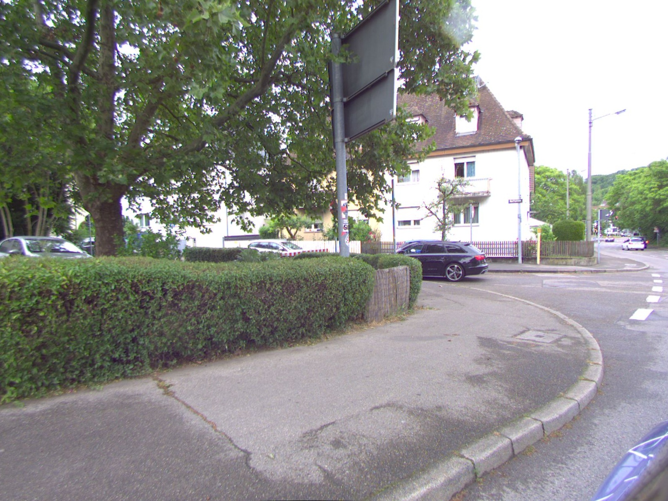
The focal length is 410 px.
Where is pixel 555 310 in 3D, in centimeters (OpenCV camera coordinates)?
(445, 116, 866)

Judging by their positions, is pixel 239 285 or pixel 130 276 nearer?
pixel 130 276

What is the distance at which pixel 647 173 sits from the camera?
215 feet

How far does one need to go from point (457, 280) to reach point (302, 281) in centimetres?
1145

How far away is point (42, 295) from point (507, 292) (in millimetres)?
10557

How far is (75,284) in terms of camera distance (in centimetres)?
337

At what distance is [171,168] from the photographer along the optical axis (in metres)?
6.82

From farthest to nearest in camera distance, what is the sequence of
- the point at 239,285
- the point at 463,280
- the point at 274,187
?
the point at 463,280, the point at 274,187, the point at 239,285

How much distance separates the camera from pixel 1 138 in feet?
27.3

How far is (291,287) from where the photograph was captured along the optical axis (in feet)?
16.5

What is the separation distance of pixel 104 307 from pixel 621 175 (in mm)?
96922

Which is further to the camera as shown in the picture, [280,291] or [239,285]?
[280,291]

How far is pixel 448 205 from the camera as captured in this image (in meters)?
27.1

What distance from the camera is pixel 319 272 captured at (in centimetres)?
531

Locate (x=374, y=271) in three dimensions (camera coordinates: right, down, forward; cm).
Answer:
(63, 32, 658)

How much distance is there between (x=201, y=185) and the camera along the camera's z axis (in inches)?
460

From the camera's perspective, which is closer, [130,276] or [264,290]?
[130,276]

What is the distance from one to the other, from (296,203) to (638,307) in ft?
27.3

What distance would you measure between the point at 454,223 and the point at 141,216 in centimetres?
1794

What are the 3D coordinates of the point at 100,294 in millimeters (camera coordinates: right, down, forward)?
(-2003, 364, 3446)

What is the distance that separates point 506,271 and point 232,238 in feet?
65.4

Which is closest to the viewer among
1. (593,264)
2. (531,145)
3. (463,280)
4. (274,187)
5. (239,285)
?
(239,285)

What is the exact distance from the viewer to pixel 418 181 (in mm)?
27911
